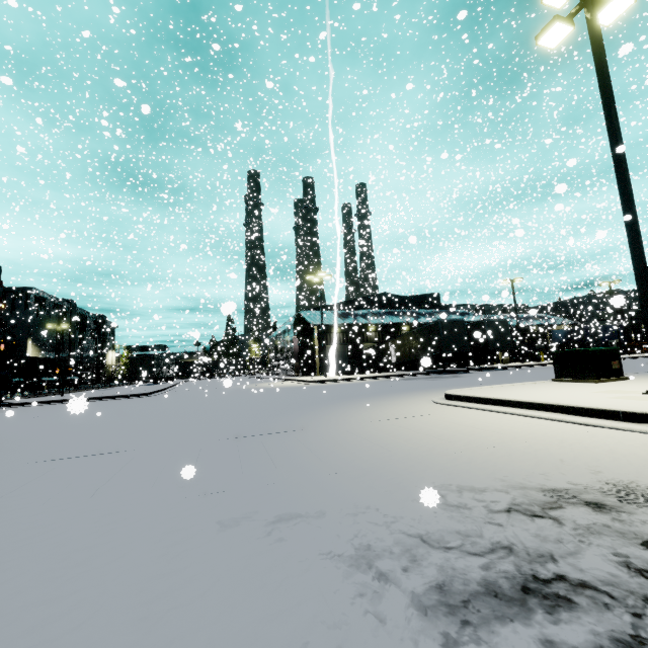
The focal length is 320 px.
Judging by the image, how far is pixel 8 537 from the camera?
2.83m

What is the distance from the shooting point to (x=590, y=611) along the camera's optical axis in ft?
5.36

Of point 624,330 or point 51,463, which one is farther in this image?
point 624,330

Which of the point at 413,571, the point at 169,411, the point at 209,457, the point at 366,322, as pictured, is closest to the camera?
the point at 413,571

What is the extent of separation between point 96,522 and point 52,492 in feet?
4.80

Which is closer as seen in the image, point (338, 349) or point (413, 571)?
point (413, 571)

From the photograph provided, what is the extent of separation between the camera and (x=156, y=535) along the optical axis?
270 centimetres

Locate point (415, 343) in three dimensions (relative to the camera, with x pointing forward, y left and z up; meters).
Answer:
(30.53, -8.63, -1.86)

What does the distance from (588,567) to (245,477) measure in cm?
331

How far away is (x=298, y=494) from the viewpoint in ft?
11.1

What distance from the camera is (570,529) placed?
2395 mm

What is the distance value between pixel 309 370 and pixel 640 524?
123 feet

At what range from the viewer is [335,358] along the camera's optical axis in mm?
40688

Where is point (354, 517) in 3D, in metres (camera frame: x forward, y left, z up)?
(2.76, -0.26, -1.65)

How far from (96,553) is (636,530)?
13.0 ft

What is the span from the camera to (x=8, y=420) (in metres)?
12.3

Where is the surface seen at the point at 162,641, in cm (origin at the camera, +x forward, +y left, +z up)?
(161, 80, -158)

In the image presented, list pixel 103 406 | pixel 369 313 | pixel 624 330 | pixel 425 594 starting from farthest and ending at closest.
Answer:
pixel 624 330 → pixel 369 313 → pixel 103 406 → pixel 425 594

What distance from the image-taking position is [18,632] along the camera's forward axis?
174 cm

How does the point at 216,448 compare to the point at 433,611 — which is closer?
the point at 433,611

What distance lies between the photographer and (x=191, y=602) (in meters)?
1.87

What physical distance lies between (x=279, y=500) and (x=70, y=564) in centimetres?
166

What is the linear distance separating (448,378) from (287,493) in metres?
20.7
